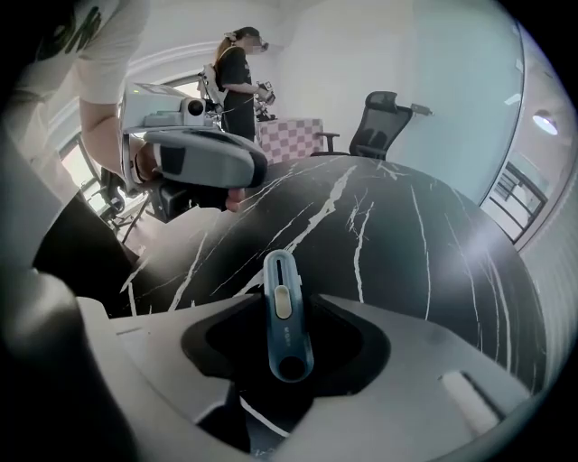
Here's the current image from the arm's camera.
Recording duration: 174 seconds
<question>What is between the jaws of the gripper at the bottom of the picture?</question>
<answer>a blue utility knife</answer>
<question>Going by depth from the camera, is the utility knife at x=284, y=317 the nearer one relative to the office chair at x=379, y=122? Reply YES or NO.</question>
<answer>YES.</answer>
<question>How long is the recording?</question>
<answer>174 seconds</answer>
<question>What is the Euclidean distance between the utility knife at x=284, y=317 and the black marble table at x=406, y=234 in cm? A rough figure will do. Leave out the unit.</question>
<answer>18</answer>
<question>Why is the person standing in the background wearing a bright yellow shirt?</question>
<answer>The person standing in the background is wearing a black shirt, not a yellow one.</answer>
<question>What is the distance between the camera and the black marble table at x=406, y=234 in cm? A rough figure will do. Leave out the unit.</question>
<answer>15</answer>
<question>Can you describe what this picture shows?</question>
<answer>A fisheye view from a gripper shows a small blue tool at its jaws over a dark veined table, with another handheld device on the left and a person standing in the room behind.</answer>
